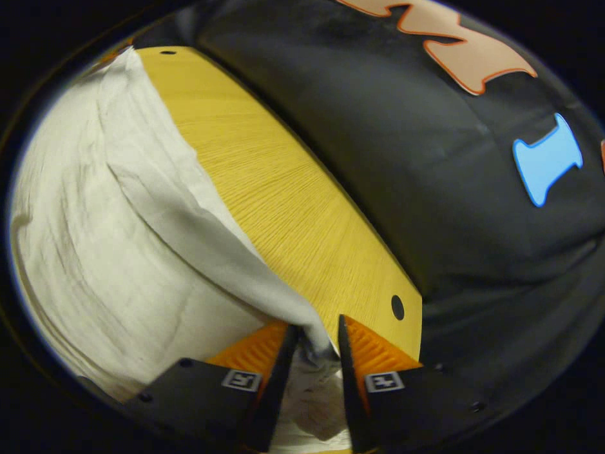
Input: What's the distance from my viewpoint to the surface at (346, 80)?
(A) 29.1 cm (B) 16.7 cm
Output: (A) 29.1 cm
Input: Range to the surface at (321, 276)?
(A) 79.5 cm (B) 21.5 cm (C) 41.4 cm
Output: (B) 21.5 cm
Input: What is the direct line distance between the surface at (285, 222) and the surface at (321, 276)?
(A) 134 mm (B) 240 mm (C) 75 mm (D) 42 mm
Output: (C) 75 mm
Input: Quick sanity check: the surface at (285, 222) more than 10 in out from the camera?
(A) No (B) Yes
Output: (A) No
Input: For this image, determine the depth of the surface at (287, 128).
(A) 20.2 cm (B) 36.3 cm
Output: (B) 36.3 cm
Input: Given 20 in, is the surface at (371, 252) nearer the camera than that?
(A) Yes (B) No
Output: (A) Yes
